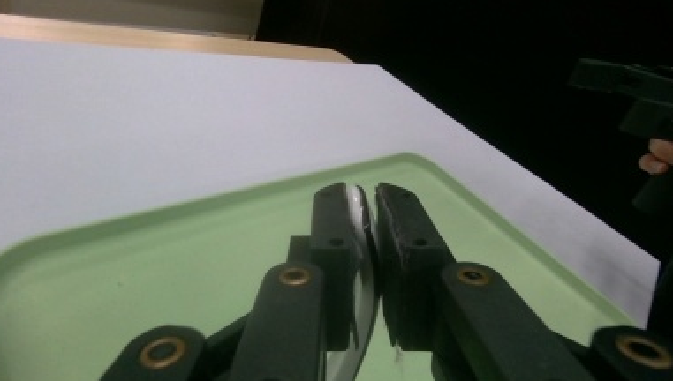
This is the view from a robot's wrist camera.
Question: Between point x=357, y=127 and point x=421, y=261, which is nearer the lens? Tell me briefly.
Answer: I'd say point x=421, y=261.

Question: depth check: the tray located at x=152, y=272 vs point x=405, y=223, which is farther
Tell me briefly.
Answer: It's the tray located at x=152, y=272.

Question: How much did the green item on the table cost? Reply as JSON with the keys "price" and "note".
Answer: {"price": null, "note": "I can't tell the price from a photo."}

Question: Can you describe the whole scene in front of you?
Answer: A dark two-fingered gripper reaches over a light green surface with a raised rim and rounded corners, which rests on a white tabletop. The background is mostly dark, with a strip of light wood at the upper left. At the right edge, part of a person's hand can be seen beside a dark piece of equipment.

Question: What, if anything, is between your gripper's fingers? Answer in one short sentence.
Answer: A thin, shiny, curved whitish or silvery object seems to be held between my fingers.

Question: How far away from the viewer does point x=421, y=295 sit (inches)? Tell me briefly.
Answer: Depth: 3.1in.

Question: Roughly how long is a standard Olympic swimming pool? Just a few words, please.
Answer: About 50 metres

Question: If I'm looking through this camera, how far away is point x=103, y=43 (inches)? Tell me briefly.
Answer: I'd say 15.7in.

